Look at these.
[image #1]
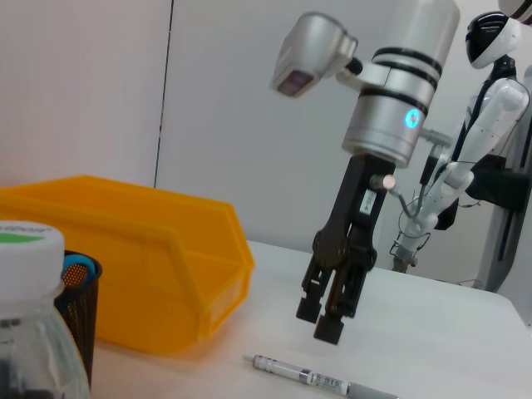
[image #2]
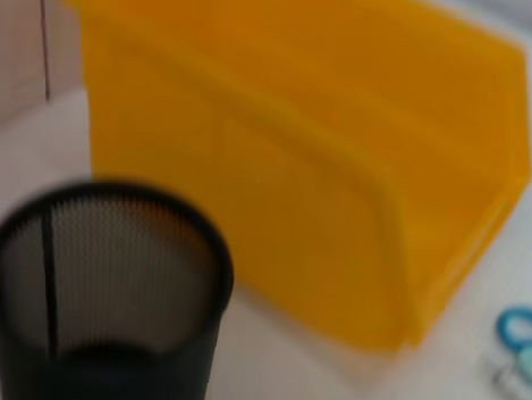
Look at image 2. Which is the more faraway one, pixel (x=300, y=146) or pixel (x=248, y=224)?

It would be pixel (x=248, y=224).

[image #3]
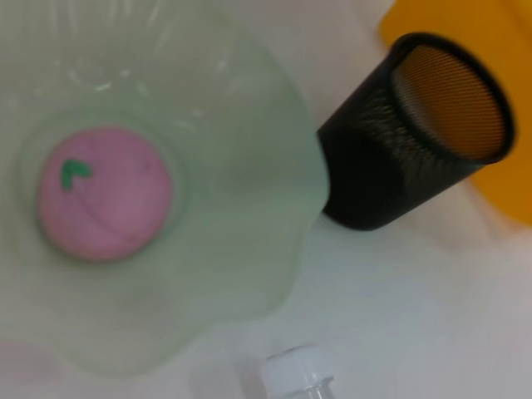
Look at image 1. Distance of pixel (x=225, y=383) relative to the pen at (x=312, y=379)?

Close to 7.4 cm.

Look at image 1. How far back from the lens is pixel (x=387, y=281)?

Roughly 74.2 cm from the viewpoint.

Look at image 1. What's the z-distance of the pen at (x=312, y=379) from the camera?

Maybe 43.2 cm.

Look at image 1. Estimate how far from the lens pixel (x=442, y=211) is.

Looks like 190.6 cm.

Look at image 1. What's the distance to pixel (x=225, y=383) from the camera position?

It's roughly 41.9 cm from the lens.

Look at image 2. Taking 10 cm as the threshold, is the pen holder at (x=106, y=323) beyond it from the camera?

Yep.

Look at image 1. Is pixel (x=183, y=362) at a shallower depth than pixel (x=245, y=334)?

Yep.

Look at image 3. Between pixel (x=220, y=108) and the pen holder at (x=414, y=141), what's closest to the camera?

Pretty sure it's the pen holder at (x=414, y=141).

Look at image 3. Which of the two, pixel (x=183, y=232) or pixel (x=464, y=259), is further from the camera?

Pixel (x=464, y=259) is the farther one.

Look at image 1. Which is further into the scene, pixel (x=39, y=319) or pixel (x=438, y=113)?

Pixel (x=438, y=113) lies farther out.

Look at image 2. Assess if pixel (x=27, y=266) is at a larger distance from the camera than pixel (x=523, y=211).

Nope.

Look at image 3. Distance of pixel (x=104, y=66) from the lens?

It's about 30.0 cm away.

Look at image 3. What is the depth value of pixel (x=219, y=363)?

Close to 26.7 cm.

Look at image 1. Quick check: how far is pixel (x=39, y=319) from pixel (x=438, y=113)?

Just about 235.9 cm.

